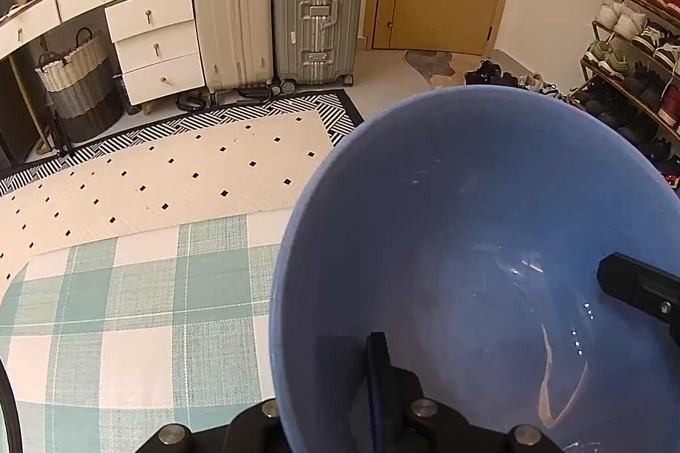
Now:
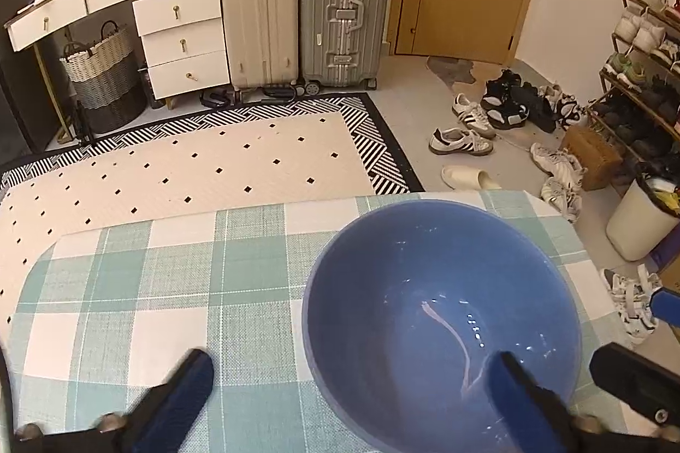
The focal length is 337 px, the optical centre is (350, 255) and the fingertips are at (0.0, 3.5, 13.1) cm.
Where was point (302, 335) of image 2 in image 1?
[269, 349]
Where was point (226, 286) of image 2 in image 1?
[189, 303]
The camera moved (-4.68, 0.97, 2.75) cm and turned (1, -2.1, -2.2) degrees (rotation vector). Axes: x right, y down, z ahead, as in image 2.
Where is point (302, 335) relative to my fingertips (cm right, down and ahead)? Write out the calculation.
Match in image 1: (269, 349)
Lens distortion: too large to triangulate
Depth by eye ≈ 23.1 cm
Right of the camera ≈ -3.4 cm
Down from the camera ≈ 5.7 cm
Offset = (right, down, depth) - fingertips = (-3.4, 5.7, 23.1) - (0.0, 3.5, 13.1) = (-3.4, 2.2, 10.0) cm
Between the fingers? no
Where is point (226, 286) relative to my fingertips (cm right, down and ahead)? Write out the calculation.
Match in image 1: (189, 303)
Lens distortion: too large to triangulate
Depth by eye ≈ 34.4 cm
Right of the camera ≈ -13.3 cm
Down from the camera ≈ 3.4 cm
Offset = (right, down, depth) - fingertips = (-13.3, 3.4, 34.4) - (0.0, 3.5, 13.1) = (-13.3, -0.1, 21.3) cm
Between the fingers? no
